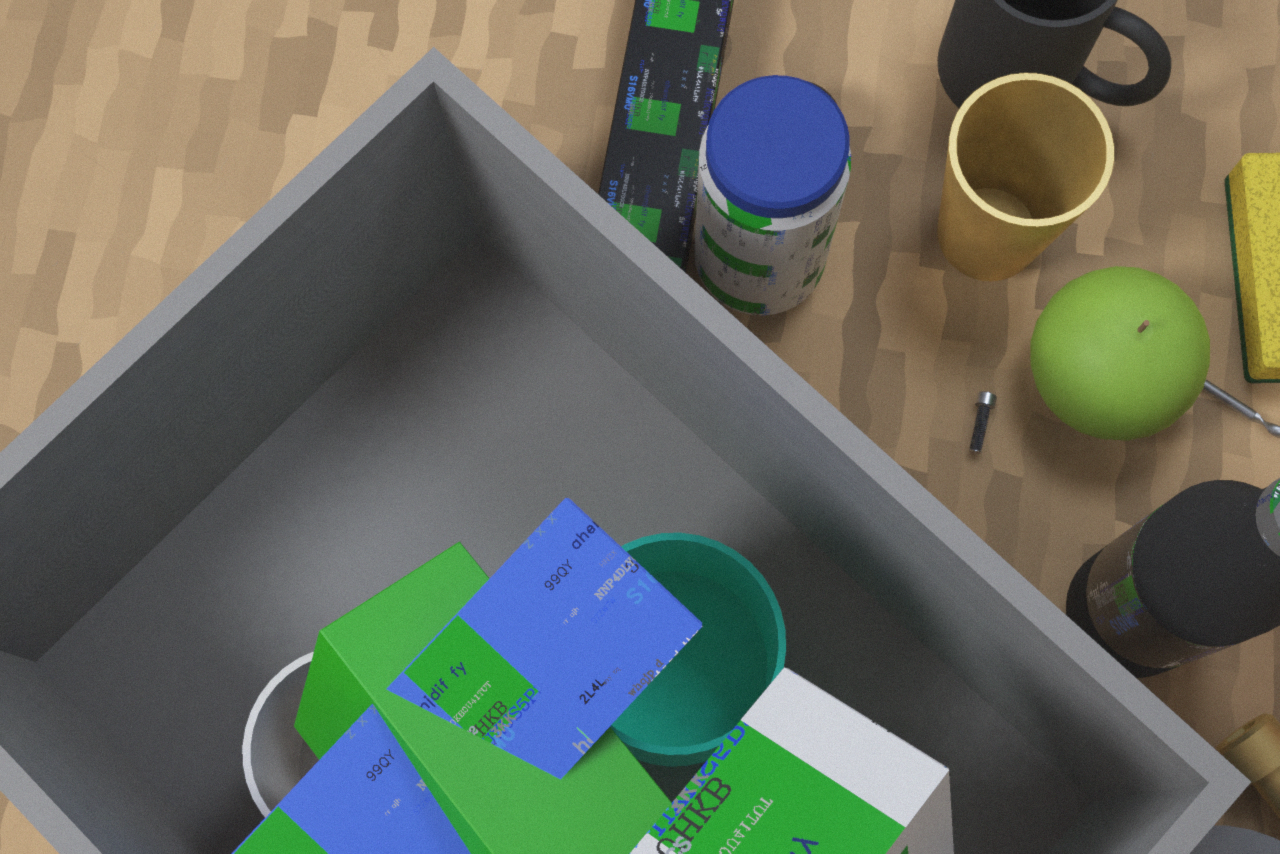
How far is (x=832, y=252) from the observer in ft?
2.722

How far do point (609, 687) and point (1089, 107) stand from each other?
33.6 cm

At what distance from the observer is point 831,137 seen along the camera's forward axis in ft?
2.282

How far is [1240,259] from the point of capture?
81.4 cm

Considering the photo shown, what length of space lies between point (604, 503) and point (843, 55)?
251mm

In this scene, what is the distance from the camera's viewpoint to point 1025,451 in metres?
0.805

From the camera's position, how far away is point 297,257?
68.9cm

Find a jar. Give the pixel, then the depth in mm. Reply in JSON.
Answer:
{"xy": [769, 193], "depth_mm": 690}

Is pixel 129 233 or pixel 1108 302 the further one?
pixel 129 233

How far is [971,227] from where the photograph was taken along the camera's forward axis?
758mm

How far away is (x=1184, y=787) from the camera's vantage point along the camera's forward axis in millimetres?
629

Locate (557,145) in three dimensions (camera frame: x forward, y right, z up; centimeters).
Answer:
(84.5, -4.0, 13.6)

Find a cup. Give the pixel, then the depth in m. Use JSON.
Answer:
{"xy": [1019, 172], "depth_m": 0.812}

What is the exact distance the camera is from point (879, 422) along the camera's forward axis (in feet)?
2.655

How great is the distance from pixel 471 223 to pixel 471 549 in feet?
0.496

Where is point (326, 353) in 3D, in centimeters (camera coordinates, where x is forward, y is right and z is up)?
(78.9, -14.1, 3.3)

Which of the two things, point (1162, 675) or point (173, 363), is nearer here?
point (173, 363)

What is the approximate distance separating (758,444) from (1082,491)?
0.564 feet

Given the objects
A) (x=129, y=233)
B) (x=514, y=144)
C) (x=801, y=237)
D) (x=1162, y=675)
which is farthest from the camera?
(x=129, y=233)
